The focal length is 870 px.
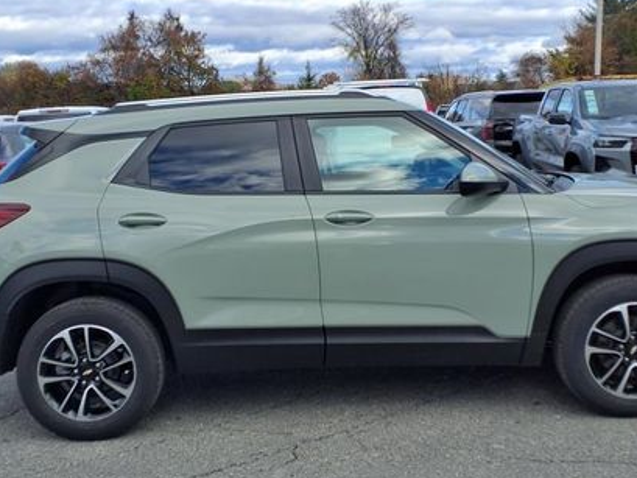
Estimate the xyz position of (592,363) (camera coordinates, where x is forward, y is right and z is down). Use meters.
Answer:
(4.44, 1.39, 0.63)

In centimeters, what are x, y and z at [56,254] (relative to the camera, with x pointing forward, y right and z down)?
(431, -129, 8)

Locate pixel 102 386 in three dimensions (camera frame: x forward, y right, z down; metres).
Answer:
(4.42, -1.09, 0.74)

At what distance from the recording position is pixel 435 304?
14.4 ft

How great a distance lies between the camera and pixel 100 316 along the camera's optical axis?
14.3ft

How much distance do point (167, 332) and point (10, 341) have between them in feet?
2.68

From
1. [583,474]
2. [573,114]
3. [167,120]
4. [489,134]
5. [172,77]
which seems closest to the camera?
[583,474]

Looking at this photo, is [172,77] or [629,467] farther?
[172,77]

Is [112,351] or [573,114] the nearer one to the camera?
[112,351]

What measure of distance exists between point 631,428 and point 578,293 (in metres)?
0.71

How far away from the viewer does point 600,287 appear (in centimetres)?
437

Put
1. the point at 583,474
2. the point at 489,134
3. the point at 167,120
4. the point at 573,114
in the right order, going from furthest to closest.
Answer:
the point at 489,134 → the point at 573,114 → the point at 167,120 → the point at 583,474

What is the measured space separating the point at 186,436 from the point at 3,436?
3.19 feet

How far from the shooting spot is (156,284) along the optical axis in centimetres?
433

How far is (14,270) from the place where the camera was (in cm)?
434

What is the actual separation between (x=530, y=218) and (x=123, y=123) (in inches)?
84.5

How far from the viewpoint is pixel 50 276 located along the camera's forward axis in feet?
14.2

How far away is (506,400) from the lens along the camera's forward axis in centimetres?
480

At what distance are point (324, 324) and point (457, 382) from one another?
1156 mm

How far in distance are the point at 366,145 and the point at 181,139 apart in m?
0.97

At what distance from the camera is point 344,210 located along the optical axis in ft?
14.3

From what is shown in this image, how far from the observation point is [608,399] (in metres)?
4.44

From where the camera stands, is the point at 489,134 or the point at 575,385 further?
the point at 489,134
